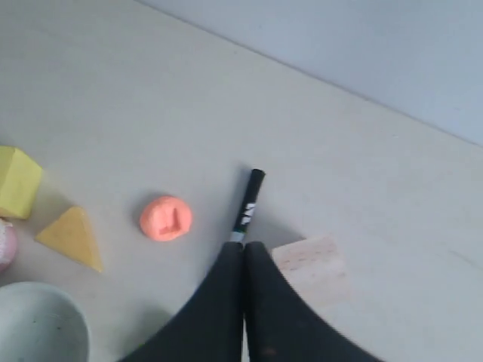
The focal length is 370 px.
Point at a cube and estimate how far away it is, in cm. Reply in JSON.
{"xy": [311, 265], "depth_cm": 34.7}
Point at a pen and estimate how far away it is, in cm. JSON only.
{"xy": [250, 200], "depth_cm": 41.0}
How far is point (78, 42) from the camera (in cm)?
49.6
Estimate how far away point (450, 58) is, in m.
0.374
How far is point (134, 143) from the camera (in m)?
0.446
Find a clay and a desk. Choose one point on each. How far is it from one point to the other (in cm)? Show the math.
Clay: pixel (166, 219), depth: about 40.0 cm
Desk: pixel (114, 90), depth: about 47.1 cm
Offset in the image plane: about 17.1 cm
Depth offset = 47.1 - 40.0 = 7.1 cm
Straight-line distance = sqrt(offset in the image plane^2 + depth offset^2) = sqrt(17.1^2 + 7.1^2) = 18.5 cm
